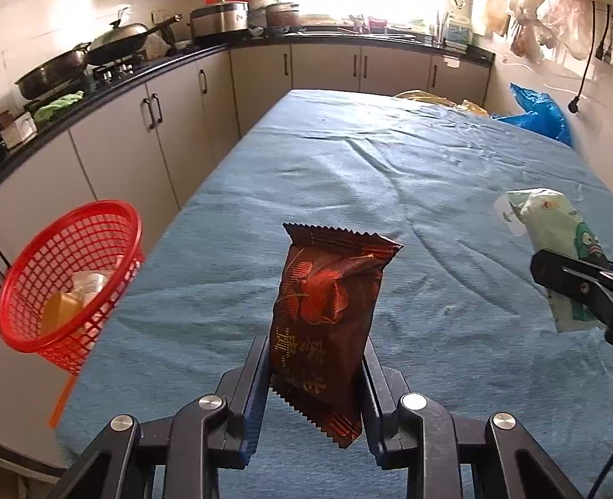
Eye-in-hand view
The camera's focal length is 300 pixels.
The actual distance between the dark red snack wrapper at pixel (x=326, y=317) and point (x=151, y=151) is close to 1177 mm.
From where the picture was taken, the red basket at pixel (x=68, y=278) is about 316 mm away.
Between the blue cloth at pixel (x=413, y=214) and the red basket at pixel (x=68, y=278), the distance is 436 mm.
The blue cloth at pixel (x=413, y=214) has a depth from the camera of 281 mm.
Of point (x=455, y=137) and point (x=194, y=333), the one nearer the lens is point (x=194, y=333).
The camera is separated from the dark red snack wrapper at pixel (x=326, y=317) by 92 mm.
